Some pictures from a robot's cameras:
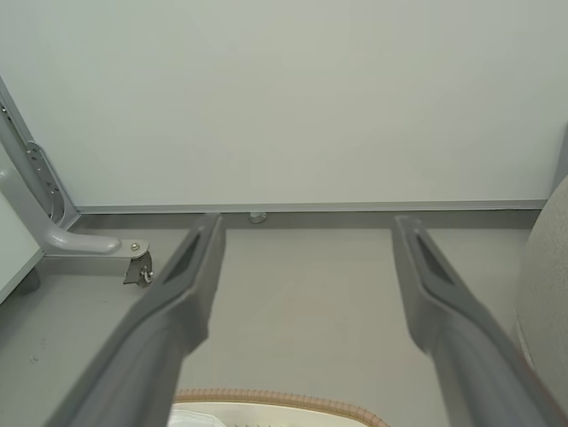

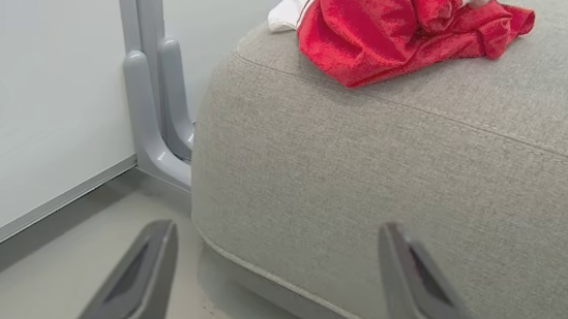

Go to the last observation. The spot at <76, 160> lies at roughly 644 millimeters from the camera.
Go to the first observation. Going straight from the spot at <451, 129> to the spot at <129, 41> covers 493 millimeters.
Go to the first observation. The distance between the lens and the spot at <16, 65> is 665 millimeters.
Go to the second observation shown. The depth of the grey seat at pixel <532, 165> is 354 millimeters.
